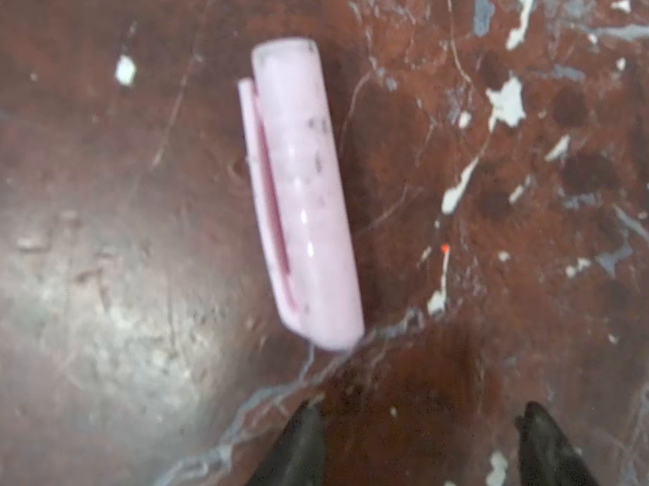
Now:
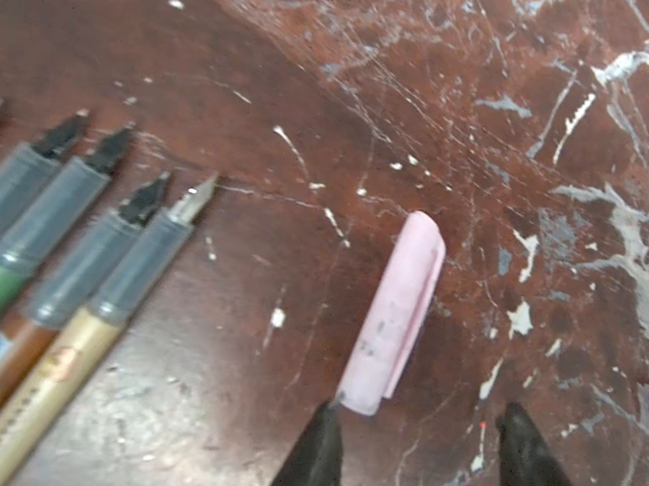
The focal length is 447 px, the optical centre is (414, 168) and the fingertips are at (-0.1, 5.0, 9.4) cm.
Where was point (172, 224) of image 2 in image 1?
out of view
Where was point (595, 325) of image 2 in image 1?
[622, 121]
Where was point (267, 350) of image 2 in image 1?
[111, 117]
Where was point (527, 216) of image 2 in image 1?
out of view
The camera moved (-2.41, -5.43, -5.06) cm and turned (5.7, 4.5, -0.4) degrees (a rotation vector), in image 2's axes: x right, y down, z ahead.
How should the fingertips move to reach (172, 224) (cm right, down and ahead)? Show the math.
Match in image 1: out of view, so can't triangulate
Depth: about 12.6 cm
Right of the camera = (x - centre x) * depth / focal length = (172 - 414) * 12.6 / 447 = -6.8 cm
Down from the camera = (y - centre y) * depth / focal length = (224 - 168) * 12.6 / 447 = 1.6 cm
From the fingertips = (right, down, depth) - fingertips = (-6.8, 1.6, 12.6) - (-0.1, 5.0, 9.4) = (-6.7, -3.4, 3.2) cm
Between the fingers? no
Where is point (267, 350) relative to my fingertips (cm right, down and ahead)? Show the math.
Match in image 1: (111, 117)
Lens distortion: small
Corrected for the turn = (111, 117) rotated by (-5.7, -4.5, 0.4) degrees = (59, 158)
Shift in x = 59 - 267 = -208 px
Pixels from centre = 59 - 414 = -355 px
Depth = (focal length * move right - pixels from centre * move ahead) / shift = (447 * (-2.41) - (-355) * (-5.06)) / (-208) = (-1077.27 - 1796.3) / (-208) = -2873.57 / (-208) = 13.8 cm
Right of the camera: about -4.5 cm
Down from the camera: about 5.3 cm
From the fingertips = (right, down, depth) - fingertips = (-4.5, 5.3, 13.8) - (-0.1, 5.0, 9.4) = (-4.4, 0.3, 4.4) cm
Between the fingers? no
